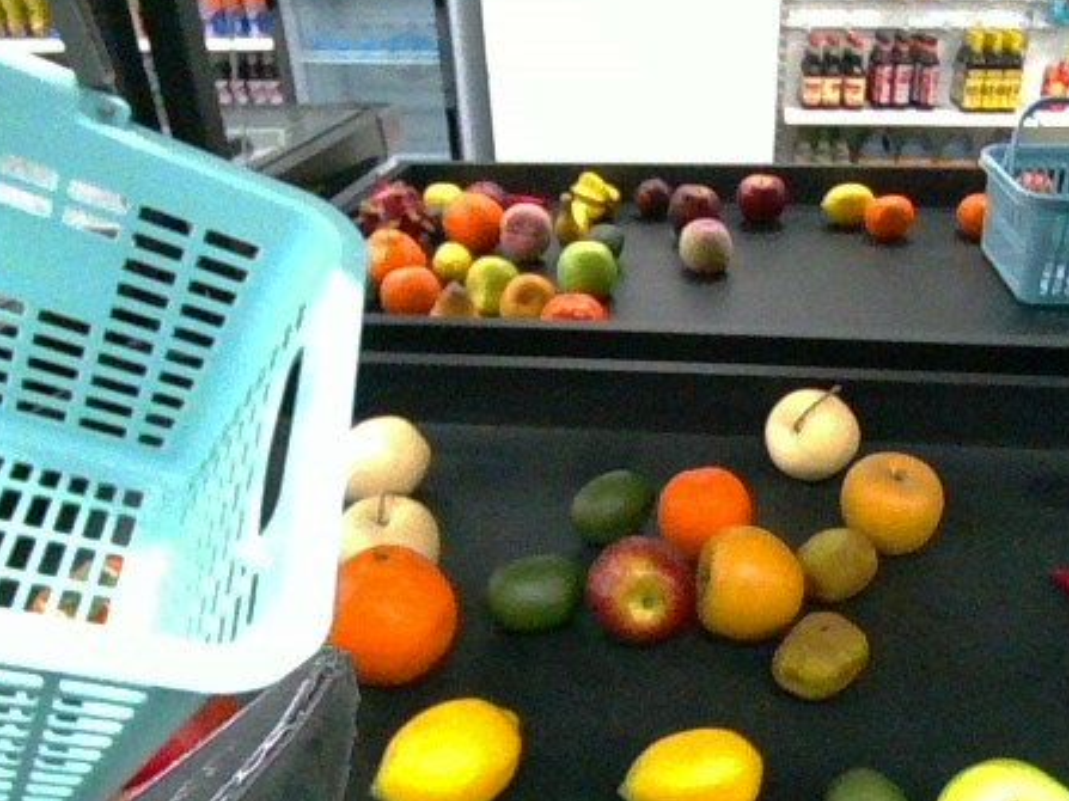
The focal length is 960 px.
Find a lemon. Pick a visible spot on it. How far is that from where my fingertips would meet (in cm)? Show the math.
Where the fingertips would meet: pixel (733, 687), depth ≈ 10.0 cm
Lemon: pixel (694, 780), depth ≈ 57.2 cm
Ahead = object depth - fingertip depth = 57.2 - 10.0 = 47.2 cm
Right of the fingertips ≈ 1.4 cm
Down from the fingertips ≈ 16.2 cm
Total distance = sqrt(ahead^2 + right^2 + down^2) = sqrt(47.2^2 + 1.4^2 + 16.2^2) = 49.9 cm
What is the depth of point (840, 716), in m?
0.67
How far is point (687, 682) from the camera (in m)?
0.69
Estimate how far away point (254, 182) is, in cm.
45.0
